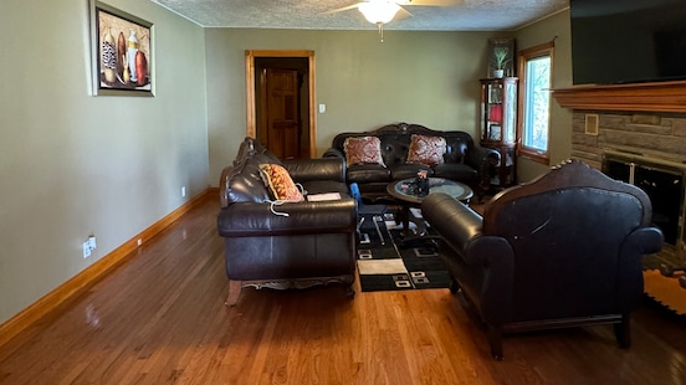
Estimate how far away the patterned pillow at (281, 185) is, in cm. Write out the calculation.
Edge pixels: (264, 163), (293, 202)
Actual size ~ 38.0 cm
Size in pixels = sqrt((293 - 264)**2 + (202 - 163)**2) = 49 px
Focal length ~ 420 px
Distance from the camera = focal length * actual size / size in pixels = 420 * 38.0 / 49 = 325.7 cm
